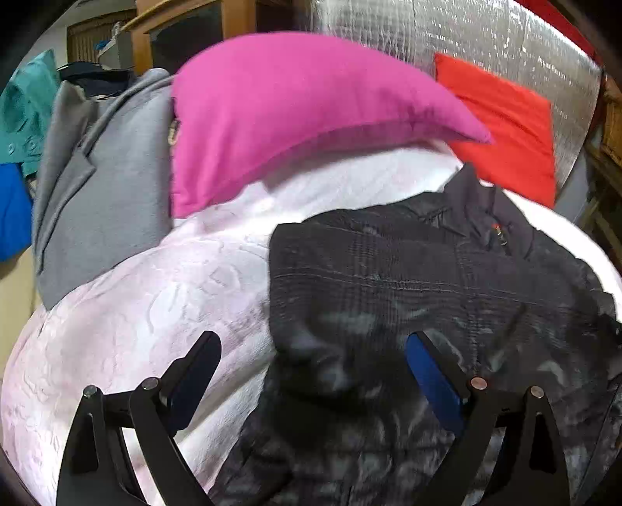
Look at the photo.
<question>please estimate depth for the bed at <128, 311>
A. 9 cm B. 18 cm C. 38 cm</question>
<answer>B. 18 cm</answer>
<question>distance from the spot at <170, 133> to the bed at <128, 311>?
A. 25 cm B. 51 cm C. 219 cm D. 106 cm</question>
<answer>A. 25 cm</answer>
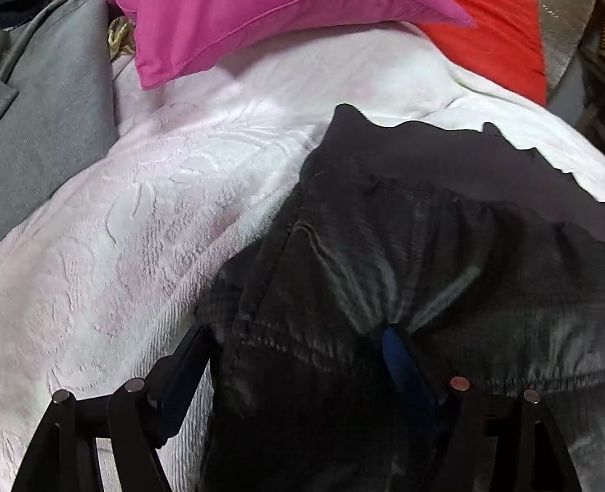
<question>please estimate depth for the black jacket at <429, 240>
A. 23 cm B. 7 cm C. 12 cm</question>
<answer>C. 12 cm</answer>
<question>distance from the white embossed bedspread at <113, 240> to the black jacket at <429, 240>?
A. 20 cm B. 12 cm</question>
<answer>A. 20 cm</answer>
